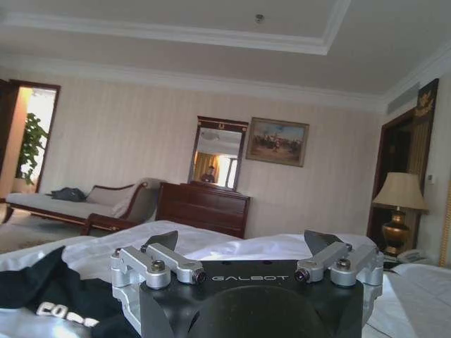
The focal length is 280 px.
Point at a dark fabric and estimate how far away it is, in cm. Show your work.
Pixel: (68, 193)
Endpoints: (51, 193), (85, 195)
Apparent size = √((85 − 51)² + (195 − 193)²) = 34 px
Real size ≈ 44.3 cm
Depth = focal length × real size ÷ apparent size = 280 × 44.3 ÷ 34 = 364.8 cm
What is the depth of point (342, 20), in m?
2.24
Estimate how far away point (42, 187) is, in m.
4.04
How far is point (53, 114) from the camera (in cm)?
412.6
